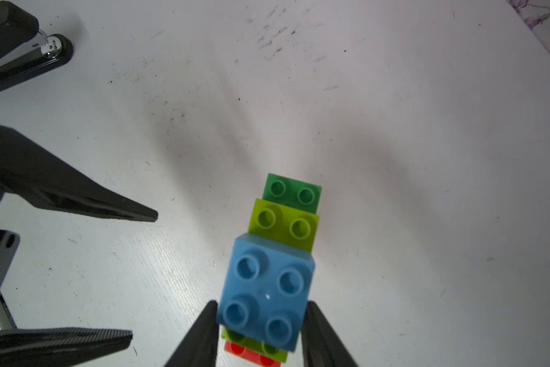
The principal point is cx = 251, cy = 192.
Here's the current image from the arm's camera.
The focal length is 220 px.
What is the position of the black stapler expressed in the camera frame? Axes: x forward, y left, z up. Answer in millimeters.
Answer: (258, 302, 156)
